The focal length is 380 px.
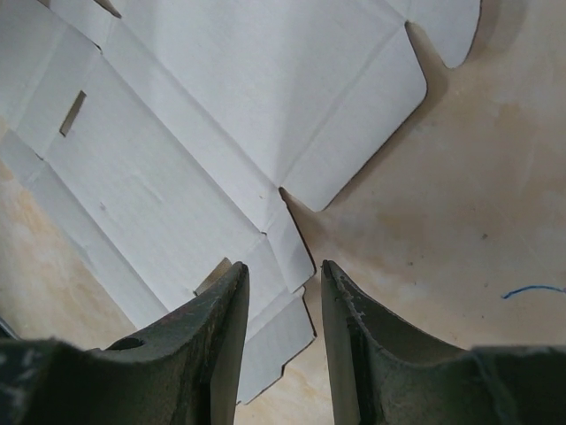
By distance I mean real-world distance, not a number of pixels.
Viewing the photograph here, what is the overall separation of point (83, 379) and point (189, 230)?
160 mm

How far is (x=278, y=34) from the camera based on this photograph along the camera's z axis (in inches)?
5.58

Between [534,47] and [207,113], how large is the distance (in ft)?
0.412

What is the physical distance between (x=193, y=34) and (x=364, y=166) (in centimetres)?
9.3

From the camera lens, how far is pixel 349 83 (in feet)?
0.435

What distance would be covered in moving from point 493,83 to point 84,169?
204 mm

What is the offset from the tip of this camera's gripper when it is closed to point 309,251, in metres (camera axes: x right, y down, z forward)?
(0.011, -0.005, 0.020)

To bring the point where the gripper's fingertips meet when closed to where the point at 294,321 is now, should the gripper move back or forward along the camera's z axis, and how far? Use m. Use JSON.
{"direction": "forward", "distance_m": 0.023}

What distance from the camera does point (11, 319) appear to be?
452 mm

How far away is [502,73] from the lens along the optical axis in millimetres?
107

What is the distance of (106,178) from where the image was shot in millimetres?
211

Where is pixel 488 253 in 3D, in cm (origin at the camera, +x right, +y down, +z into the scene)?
(6.9, 1.4, 12.6)

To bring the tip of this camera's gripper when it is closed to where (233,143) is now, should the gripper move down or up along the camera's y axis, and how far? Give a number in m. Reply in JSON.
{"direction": "up", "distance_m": 0.052}

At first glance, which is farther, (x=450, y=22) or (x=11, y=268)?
(x=11, y=268)

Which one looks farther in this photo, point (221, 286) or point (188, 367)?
point (221, 286)

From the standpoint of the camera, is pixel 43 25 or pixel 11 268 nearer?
pixel 43 25

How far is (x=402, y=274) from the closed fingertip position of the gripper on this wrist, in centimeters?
4.6

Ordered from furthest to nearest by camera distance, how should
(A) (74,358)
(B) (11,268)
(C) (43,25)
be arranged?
(B) (11,268) > (C) (43,25) > (A) (74,358)

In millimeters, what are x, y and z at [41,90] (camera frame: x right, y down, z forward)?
(-136, -69, 218)

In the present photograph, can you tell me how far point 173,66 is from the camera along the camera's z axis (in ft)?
0.577

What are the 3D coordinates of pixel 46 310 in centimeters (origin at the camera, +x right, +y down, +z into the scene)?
(-23.2, 9.6, 37.8)

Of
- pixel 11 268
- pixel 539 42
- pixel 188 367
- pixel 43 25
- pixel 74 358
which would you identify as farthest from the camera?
pixel 11 268

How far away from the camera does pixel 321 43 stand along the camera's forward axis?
0.439ft

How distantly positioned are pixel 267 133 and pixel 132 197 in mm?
91

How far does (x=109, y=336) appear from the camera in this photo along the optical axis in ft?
1.042

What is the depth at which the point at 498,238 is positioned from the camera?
122mm

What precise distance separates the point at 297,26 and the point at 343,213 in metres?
0.072
